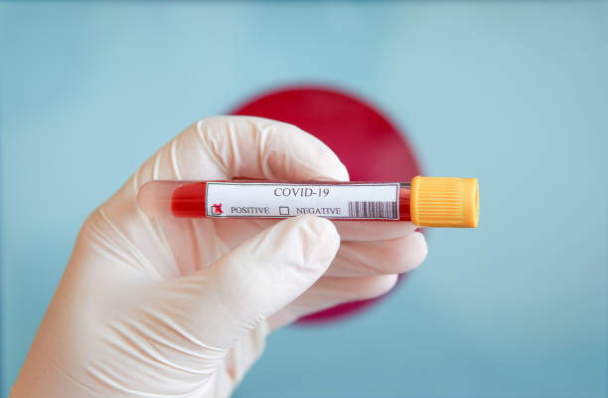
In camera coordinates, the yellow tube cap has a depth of 245 millimetres.
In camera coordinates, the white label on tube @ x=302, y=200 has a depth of 257 millimetres.
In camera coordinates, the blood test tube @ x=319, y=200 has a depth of 256 millimetres.
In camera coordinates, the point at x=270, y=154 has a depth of 288 millimetres.
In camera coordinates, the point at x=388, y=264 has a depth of 289 millimetres.
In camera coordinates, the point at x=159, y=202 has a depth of 278 millimetres.
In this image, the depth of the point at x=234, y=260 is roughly 254 millimetres.
